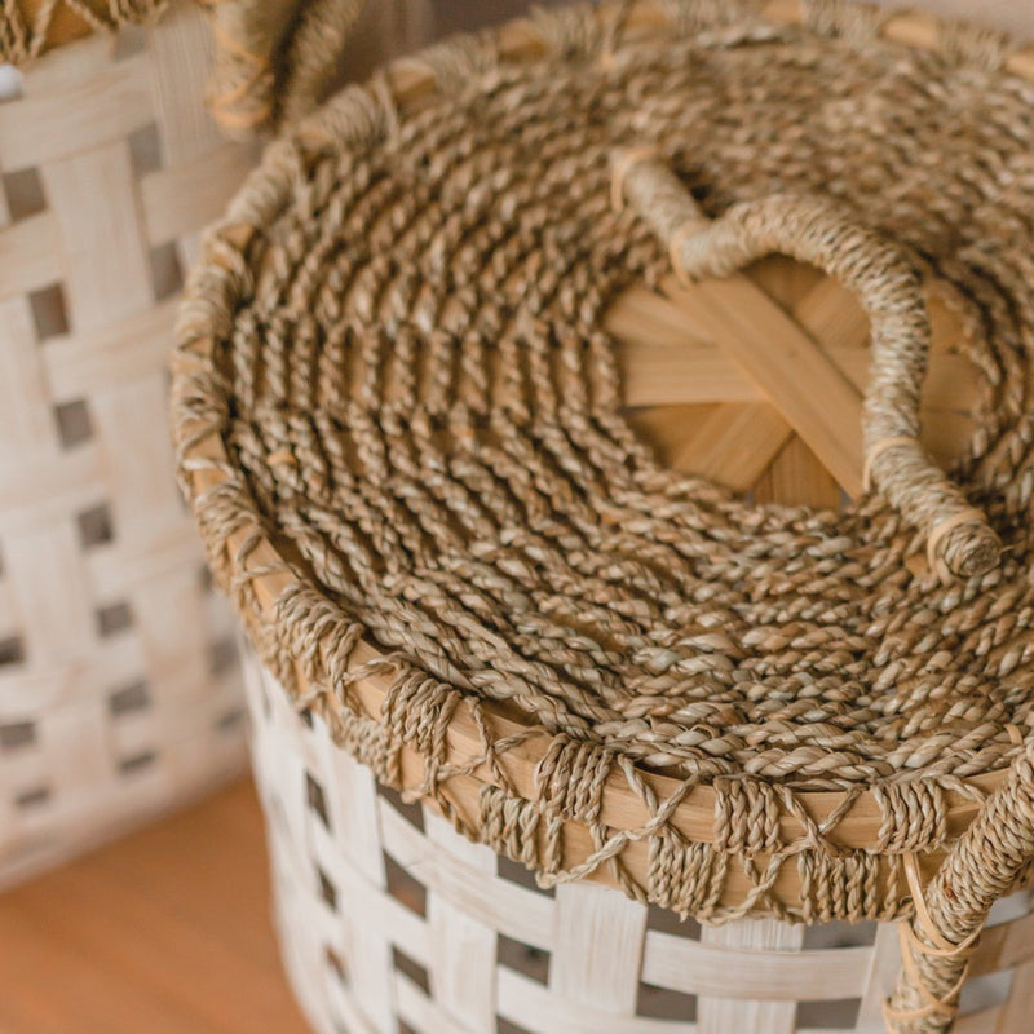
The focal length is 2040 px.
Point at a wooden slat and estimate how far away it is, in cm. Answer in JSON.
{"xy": [782, 369], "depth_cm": 61.6}
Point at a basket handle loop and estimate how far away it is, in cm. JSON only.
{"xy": [887, 322], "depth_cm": 59.0}
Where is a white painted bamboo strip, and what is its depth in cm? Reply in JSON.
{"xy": [597, 948], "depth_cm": 55.7}
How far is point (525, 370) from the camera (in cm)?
62.3
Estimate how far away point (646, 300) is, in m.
0.650
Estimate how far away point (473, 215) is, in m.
0.657
